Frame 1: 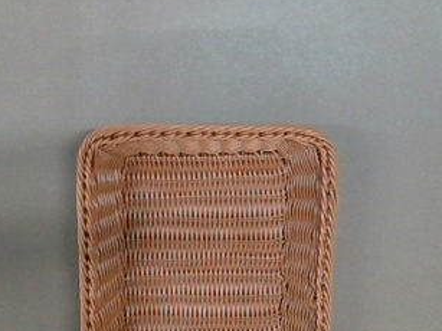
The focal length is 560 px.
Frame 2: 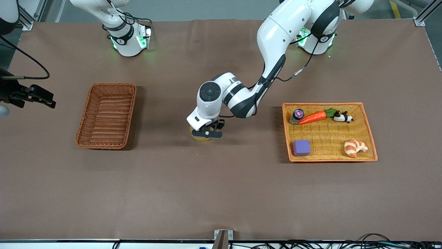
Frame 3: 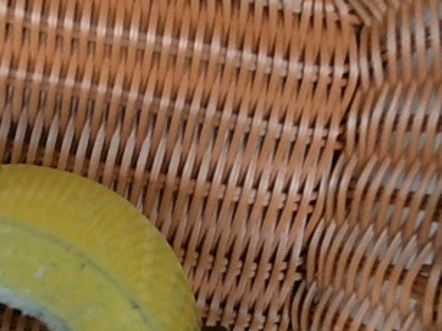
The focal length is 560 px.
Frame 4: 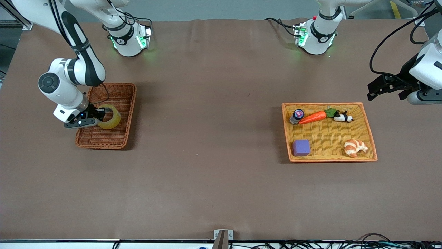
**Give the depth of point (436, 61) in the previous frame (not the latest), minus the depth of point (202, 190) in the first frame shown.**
-42cm.

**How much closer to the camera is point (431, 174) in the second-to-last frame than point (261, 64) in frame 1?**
40cm.

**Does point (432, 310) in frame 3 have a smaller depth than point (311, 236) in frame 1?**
Yes.

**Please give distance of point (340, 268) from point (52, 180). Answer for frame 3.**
10cm.

